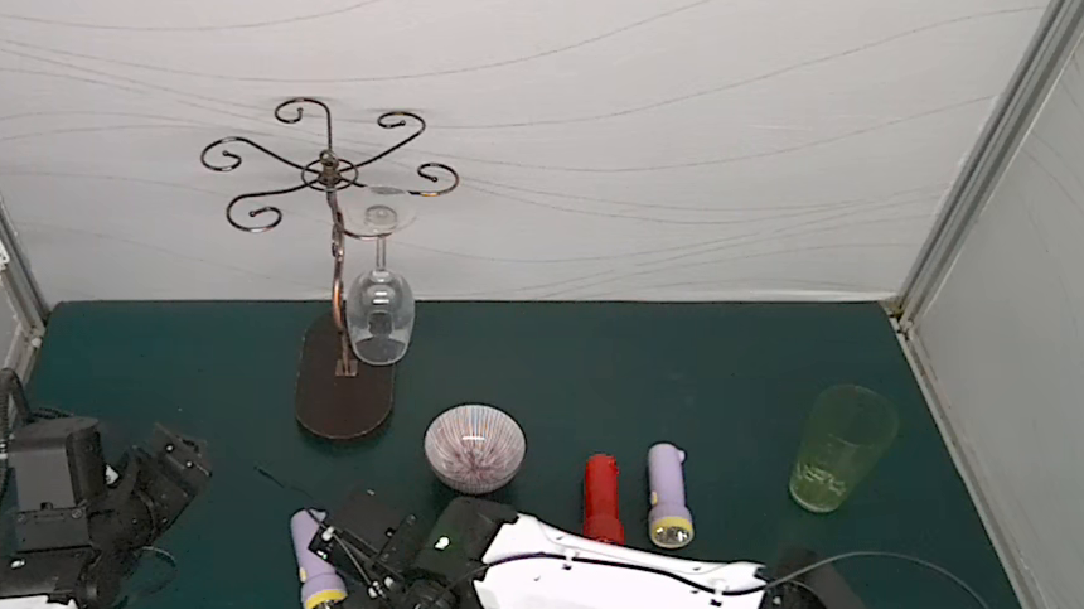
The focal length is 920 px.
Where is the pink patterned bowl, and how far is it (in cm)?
(477, 443), 107.4 cm
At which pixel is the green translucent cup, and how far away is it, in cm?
(852, 421), 98.4 cm
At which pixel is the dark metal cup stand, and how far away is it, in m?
(339, 179), 0.919 m
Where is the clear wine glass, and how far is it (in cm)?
(378, 310), 95.0 cm
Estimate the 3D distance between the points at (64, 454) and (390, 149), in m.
0.47
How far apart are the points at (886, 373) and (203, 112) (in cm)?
90.9
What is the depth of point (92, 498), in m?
0.67
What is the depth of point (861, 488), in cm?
102.9
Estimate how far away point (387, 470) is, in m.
1.10
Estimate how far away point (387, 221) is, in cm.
84.6
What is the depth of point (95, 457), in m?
0.67
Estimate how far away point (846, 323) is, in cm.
123.0
